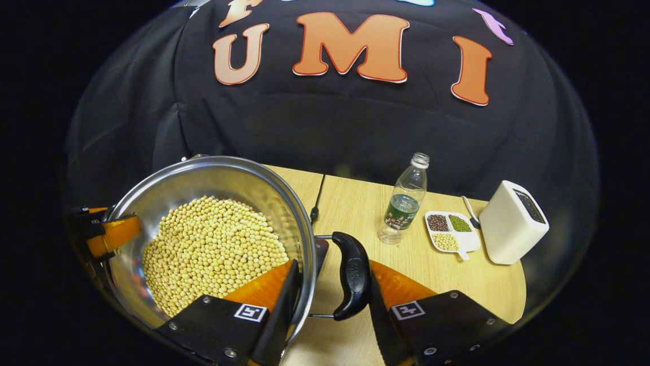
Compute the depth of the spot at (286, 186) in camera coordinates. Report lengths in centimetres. 16.2
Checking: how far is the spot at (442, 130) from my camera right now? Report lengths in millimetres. 504
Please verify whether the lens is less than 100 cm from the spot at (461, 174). Yes.
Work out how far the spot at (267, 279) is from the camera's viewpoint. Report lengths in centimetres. 10.1
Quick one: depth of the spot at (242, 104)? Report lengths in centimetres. 58.5
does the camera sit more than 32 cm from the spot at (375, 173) Yes.
